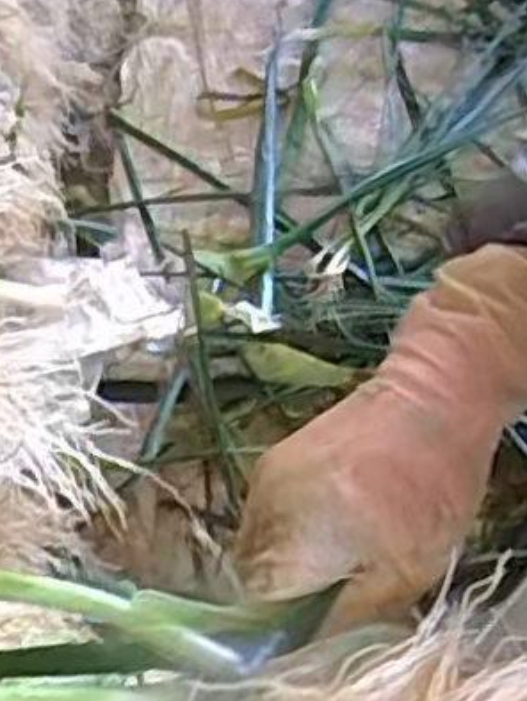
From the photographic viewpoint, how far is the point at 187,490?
2.829 feet

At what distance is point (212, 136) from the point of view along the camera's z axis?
3.424 feet

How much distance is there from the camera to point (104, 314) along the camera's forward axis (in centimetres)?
60.5

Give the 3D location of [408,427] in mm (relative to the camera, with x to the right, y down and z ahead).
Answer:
(48, 25, 357)

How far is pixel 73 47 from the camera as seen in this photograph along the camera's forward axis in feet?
3.545

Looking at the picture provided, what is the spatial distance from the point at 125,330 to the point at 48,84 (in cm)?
37.7

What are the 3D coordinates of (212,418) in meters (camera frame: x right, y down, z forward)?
(-0.039, 0.053, 0.865)

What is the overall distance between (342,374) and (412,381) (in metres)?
0.468

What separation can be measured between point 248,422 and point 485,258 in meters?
0.495

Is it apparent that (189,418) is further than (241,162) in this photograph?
No

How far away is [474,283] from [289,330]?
1.592ft

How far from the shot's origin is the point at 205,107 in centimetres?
106.1

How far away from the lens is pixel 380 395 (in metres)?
0.372

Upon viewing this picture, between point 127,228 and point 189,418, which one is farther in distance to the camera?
point 127,228

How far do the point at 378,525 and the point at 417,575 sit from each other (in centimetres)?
2.1

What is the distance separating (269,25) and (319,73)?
103 mm

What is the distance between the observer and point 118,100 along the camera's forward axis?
1066 millimetres

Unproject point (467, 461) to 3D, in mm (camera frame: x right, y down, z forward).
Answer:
(68, 36, 357)

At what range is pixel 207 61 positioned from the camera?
1.101 metres

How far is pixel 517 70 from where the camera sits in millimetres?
1038
